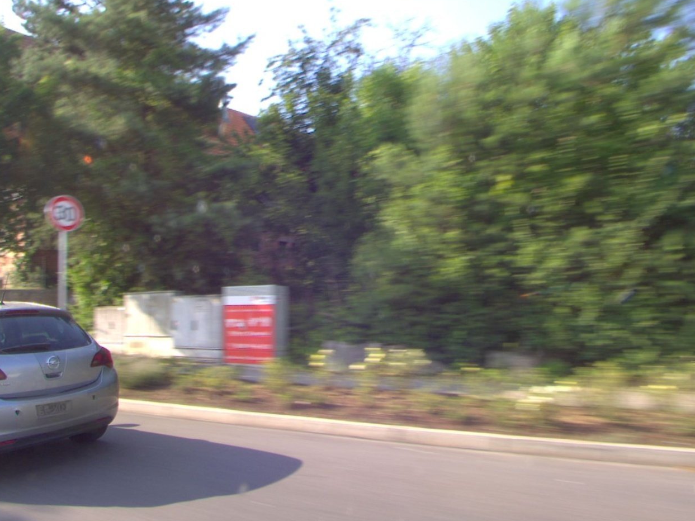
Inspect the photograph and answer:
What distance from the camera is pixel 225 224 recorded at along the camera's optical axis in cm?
1176

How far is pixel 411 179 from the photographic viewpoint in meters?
9.64

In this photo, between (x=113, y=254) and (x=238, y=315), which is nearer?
(x=238, y=315)

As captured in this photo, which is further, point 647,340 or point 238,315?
point 238,315

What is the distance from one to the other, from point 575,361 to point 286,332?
5429mm

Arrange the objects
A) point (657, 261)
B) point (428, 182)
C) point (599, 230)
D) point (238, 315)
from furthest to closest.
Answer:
point (238, 315) → point (428, 182) → point (599, 230) → point (657, 261)

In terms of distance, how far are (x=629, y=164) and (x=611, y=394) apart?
463 centimetres

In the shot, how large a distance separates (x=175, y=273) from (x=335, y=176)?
15.4 feet

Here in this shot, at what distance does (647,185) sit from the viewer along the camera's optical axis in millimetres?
8073

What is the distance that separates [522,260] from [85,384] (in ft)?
21.8

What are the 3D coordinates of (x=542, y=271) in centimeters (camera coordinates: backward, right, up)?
(-868, 302, -17)

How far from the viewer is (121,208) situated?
43.9 ft

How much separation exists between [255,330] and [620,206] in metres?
6.68

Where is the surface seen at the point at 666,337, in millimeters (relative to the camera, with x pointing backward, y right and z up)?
(-8338, 4746, -1107)

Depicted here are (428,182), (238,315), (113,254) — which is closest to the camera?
(428,182)

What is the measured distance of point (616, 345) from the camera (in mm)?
8472

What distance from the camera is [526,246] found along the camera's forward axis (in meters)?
8.67

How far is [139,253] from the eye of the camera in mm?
13183

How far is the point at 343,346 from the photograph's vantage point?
9887mm

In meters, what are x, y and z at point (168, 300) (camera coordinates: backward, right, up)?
(-11.97, -3.97, -0.85)

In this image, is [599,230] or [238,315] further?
[238,315]

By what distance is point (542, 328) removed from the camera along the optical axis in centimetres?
887

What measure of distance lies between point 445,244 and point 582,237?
81.2 inches
